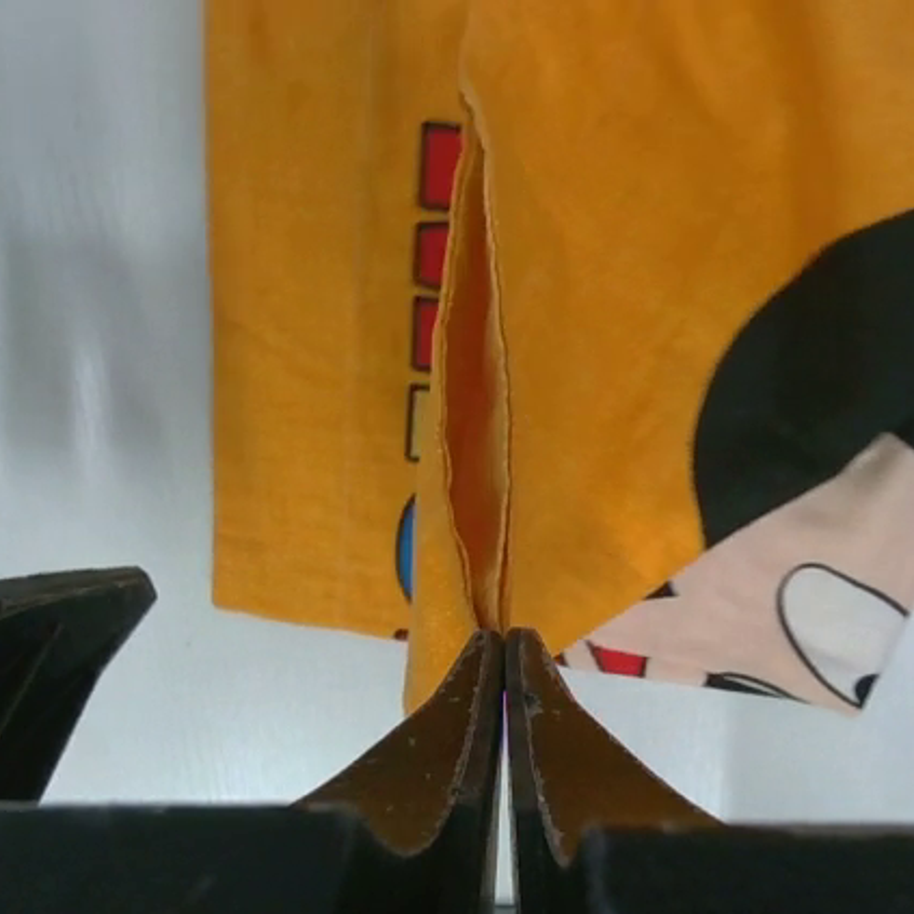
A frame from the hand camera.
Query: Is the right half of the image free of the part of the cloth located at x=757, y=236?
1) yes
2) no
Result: 2
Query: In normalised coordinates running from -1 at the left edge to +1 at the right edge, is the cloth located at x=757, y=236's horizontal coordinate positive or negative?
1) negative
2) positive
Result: 2
